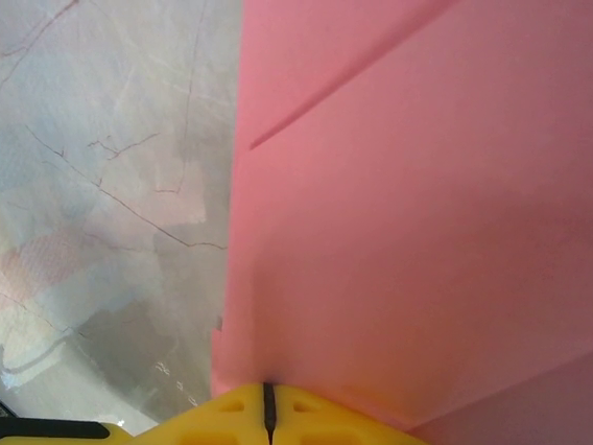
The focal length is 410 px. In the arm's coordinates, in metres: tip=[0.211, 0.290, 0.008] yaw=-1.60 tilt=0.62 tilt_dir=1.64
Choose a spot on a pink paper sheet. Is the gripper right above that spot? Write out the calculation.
Pink paper sheet: at (418, 250)
Spot straight below the gripper: (276, 401)
Error right in the picture ~ 0.025 m
Error up in the picture ~ 0.048 m
Picture right, in the arm's axes = (cos(yaw), sin(yaw)) = (cos(-1.60), sin(-1.60)) = (-0.029, -1.000)
Picture up, in the arm's axes = (-sin(yaw), cos(yaw)) = (1.000, -0.029)
Move = error right * picture right + error up * picture up = 0.025 * (-0.029, -1.000) + 0.048 * (1.000, -0.029) = (0.047, -0.026) m
Goal = tip + move = (0.211, 0.290) + (0.047, -0.026) = (0.258, 0.264) m
Length of the move = sqrt(0.047**2 + (-0.026)**2) = 0.054 m
Lined up (within 0.02 m)? 0.054 >= 0.02, so no
